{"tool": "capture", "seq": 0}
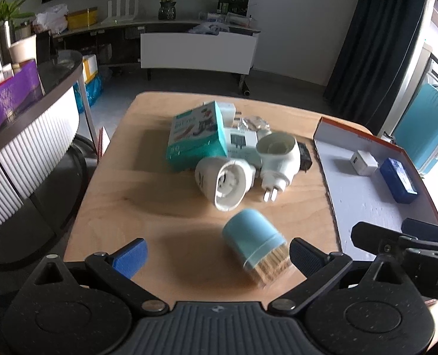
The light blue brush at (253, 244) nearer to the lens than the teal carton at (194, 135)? Yes
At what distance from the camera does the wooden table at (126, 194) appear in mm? 226 mm
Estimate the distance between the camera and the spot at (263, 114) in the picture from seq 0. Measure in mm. 390 mm
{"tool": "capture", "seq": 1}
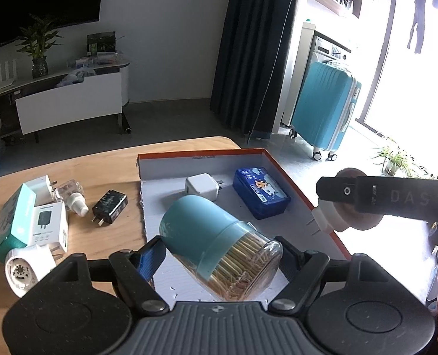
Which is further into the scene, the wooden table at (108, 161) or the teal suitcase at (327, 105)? The teal suitcase
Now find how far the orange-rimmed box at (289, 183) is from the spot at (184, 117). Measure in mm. 1257 mm
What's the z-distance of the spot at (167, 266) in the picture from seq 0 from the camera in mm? 180 mm
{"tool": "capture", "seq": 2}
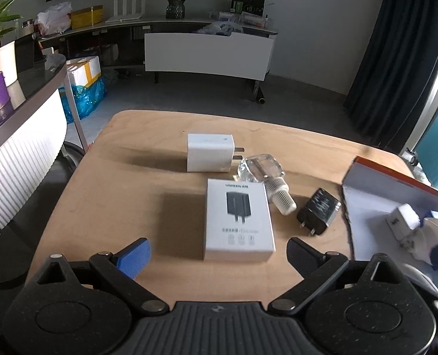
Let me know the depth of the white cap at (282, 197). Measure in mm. 199 mm
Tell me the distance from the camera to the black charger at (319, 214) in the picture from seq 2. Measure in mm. 192 mm
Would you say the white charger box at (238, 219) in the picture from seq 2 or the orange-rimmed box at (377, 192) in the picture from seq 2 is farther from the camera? The orange-rimmed box
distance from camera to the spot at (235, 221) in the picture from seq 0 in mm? 183 mm
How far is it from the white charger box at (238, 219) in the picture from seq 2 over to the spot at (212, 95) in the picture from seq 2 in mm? 1073 mm
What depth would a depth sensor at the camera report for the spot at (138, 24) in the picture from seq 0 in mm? 886 mm
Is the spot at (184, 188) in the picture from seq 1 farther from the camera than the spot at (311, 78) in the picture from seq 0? No
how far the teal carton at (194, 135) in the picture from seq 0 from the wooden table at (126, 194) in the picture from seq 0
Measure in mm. 100 mm
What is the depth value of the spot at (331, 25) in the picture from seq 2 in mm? 980 mm
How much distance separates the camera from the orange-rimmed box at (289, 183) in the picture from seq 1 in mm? 317 mm
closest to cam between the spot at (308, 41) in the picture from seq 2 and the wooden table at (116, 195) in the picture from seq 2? The wooden table at (116, 195) in the picture from seq 2
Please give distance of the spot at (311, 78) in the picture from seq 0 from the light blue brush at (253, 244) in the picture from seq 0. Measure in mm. 1651 mm
